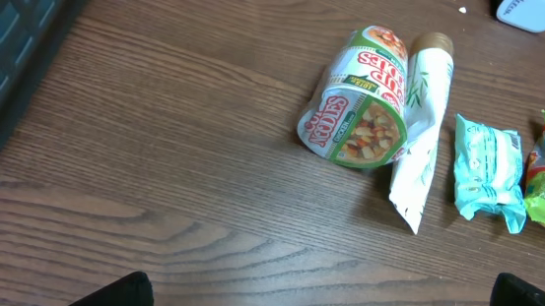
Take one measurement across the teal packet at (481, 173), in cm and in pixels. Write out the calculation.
Real span ≈ 6.7 cm
Edge pixels: (454, 174), (521, 172)
Apparent span = √((521 − 454)² + (174 − 172)²) = 67 px
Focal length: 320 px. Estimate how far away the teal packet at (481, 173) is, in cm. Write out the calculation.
Depth = focal length × real span ÷ apparent span = 320 × 6.7 ÷ 67 = 32.0 cm
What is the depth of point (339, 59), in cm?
27.0
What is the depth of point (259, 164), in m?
0.293
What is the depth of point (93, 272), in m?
0.234
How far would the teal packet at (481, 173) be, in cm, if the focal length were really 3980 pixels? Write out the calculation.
Depth = focal length × real span ÷ apparent span = 3980 × 6.7 ÷ 67 = 398.0 cm
